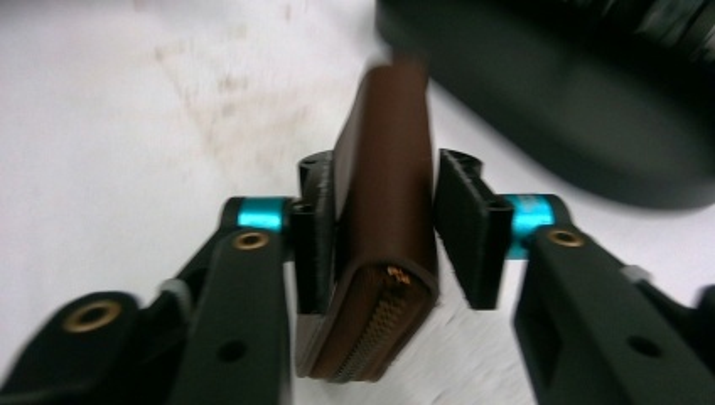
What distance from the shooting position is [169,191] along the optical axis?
0.203 metres

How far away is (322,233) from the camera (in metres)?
0.086

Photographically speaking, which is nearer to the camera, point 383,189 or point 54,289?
point 383,189

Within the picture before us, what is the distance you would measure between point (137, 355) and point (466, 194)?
0.073 m

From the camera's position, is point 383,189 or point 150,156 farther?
point 150,156

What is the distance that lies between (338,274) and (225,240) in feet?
0.096

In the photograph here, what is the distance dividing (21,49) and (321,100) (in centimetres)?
24.8

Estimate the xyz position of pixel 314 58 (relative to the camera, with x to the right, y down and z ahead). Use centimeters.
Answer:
(-3.4, -11.6, 29.4)

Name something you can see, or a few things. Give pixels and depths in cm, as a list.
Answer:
- wallet (380, 211): 9.4 cm

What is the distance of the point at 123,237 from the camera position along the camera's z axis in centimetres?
18.3

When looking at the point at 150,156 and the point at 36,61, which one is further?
the point at 36,61

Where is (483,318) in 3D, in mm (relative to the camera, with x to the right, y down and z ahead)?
(56, 52, 164)

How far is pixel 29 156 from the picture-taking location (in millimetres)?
217

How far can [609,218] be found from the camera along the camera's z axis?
202mm

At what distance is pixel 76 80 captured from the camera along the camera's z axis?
0.266 m

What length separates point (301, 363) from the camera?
0.382 feet

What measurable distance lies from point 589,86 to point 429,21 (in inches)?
5.91

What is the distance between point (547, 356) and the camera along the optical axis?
0.071 metres
